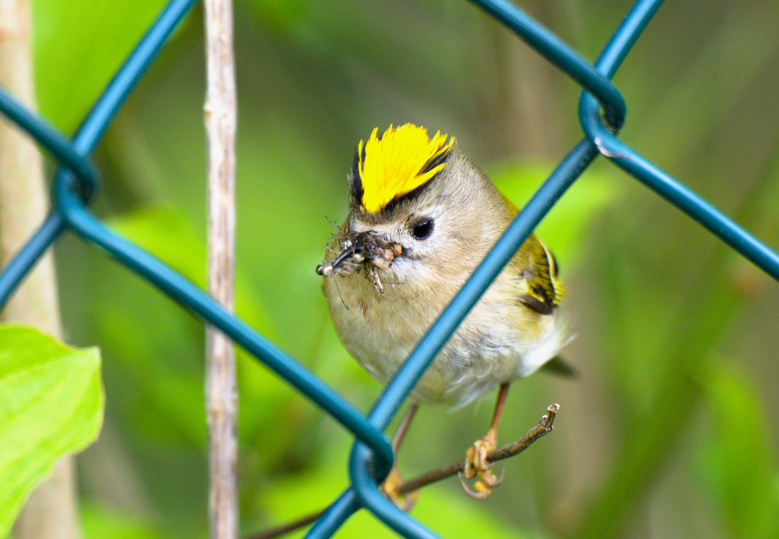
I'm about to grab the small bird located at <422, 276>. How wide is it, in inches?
1.7 in
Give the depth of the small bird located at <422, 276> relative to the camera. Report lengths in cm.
22.3 cm
